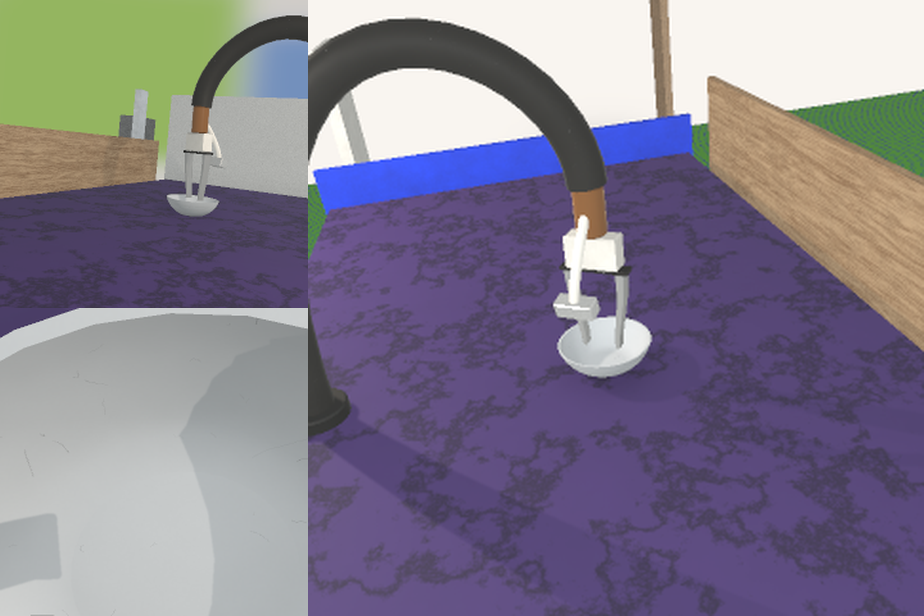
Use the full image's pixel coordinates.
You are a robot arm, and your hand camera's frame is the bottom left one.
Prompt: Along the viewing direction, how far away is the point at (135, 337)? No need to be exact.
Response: approx. 4 in

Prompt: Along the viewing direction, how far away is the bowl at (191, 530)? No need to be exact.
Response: approx. 5 in

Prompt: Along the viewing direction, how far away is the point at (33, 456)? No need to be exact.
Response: approx. 5 in

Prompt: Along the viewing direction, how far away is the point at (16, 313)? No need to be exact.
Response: approx. 5 in

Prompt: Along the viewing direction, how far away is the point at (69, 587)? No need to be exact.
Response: approx. 6 in

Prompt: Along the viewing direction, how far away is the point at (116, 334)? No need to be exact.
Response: approx. 4 in

